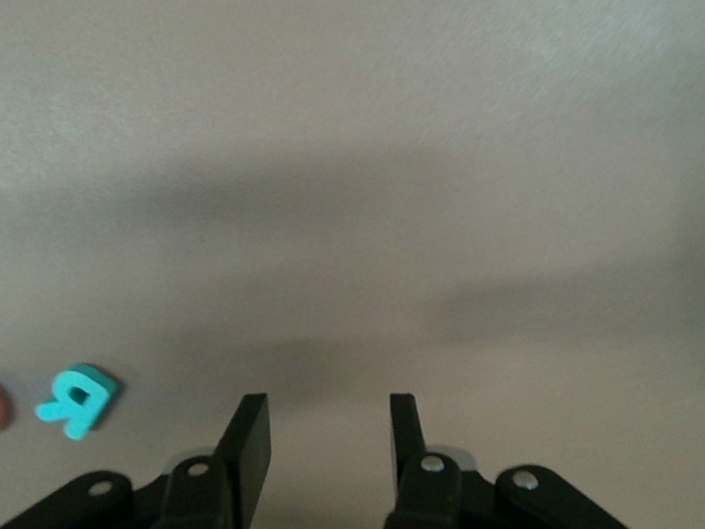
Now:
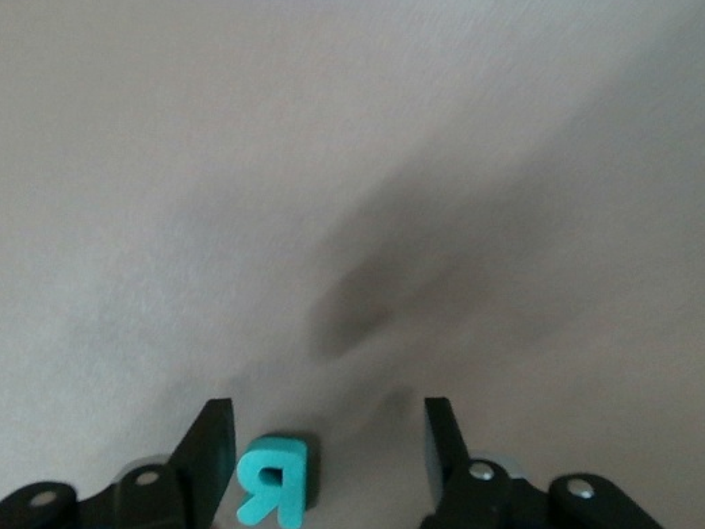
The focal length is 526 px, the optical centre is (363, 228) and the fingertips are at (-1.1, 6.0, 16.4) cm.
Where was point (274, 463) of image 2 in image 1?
[84, 387]
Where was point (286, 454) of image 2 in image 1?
[97, 385]
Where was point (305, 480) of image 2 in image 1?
[101, 410]
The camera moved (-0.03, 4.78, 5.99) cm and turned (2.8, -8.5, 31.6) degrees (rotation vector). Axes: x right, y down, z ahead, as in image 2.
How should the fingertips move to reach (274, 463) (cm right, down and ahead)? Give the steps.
Same point in image 1: (84, 387)
Lens distortion: small
Without the rotation = (84, 387) rotated by (-2.8, 8.5, -31.6) degrees = (293, 505)
Shift in y = 505 − 463 = 42 px
Pixels from centre = 505 − 228 = 277 px
Depth = (focal length × move down − pixels from centre × move ahead) ÷ shift = (526 × 4.78 − 277 × 5.99) ÷ 42 = (2514.28 − 1659.23) ÷ 42 = 855.05 ÷ 42 = 20.4 cm
Right of the camera = (x − centre x) × depth ÷ focal length = (274 − 363) × 20.4 ÷ 526 = -3.5 cm
Down from the camera = (y − centre y) × depth ÷ focal length = (463 − 228) × 20.4 ÷ 526 = 9.1 cm
Offset = (right, down, depth) − fingertips = (-3.5, 9.1, 20.4) − (-1.1, 6.0, 16.4) = (-2.4, 3.1, 4.0) cm
Between the fingers? no
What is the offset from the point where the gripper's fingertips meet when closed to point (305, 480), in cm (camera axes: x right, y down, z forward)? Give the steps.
Same point in image 1: (101, 410)
Lens distortion: small
Without the rotation = (101, 410) rotated by (-2.8, 8.5, -31.6) degrees = (319, 518)
Shift in y = 518 − 480 = 38 px
Pixels from centre = 518 − 228 = 290 px
Depth = (focal length × move down − pixels from centre × move ahead) ÷ shift = (526 × 4.78 − 290 × 5.99) ÷ 38 = (2514.28 − 1737.1) ÷ 38 = 777.18 ÷ 38 = 20.5 cm
Right of the camera ≈ -2.3 cm
Down from the camera ≈ 10.0 cm
Offset = (right, down, depth) − fingertips = (-2.3, 10.0, 20.5) − (-1.1, 6.0, 16.4) = (-1.2, 4.0, 4.1) cm
Between the fingers? no
